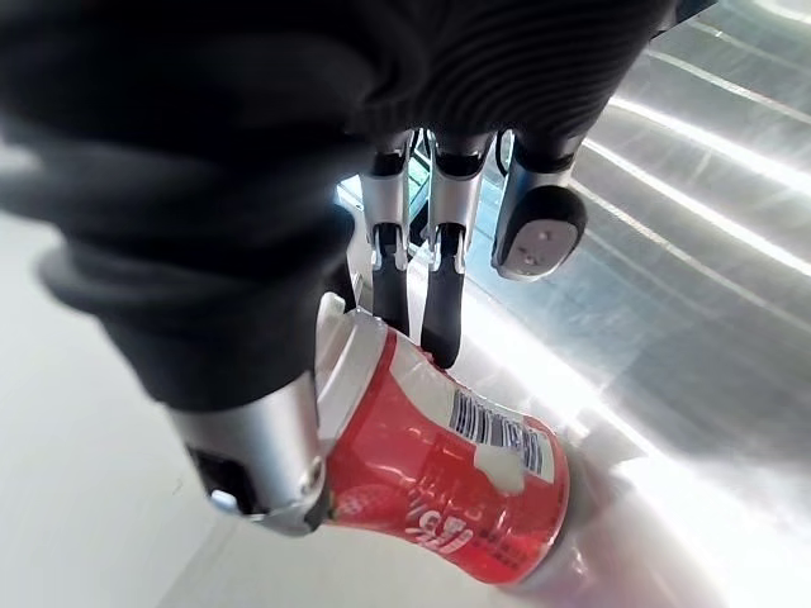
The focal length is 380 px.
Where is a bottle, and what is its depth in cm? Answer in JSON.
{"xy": [435, 468], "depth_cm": 10.7}
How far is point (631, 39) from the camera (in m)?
0.065
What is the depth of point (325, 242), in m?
0.062
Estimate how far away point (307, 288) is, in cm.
6.3
